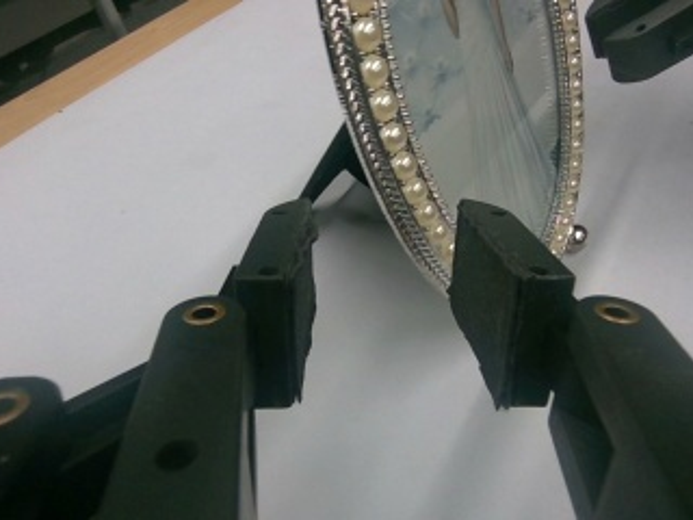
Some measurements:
**I want to know how far the point at x=170, y=469 is from the camera. Give it in m. Number only.**
0.052

**I want to know how far the point at x=53, y=406 is from the camera. Give it in m. Number only.**
0.062

**I want to know how far the point at x=263, y=53 is from the camera. Give it in m. Number only.**
0.362

**I want to know how far the point at x=683, y=141 is from the camera. Give it in m. Number only.**
0.248

**I want to know how far the point at x=63, y=57 is from the camera. Give it in m. Number only.**
1.518

**I want to know how far the point at x=631, y=191 is from the camera. Give it in m. Number only.**
0.229

**The point at x=63, y=57 from the point at x=170, y=469, distance? Give it in m. Number only.**
1.842

**Is distance camera to the point at x=635, y=183 smaller than 0.1 metres? Return a boolean.**
false

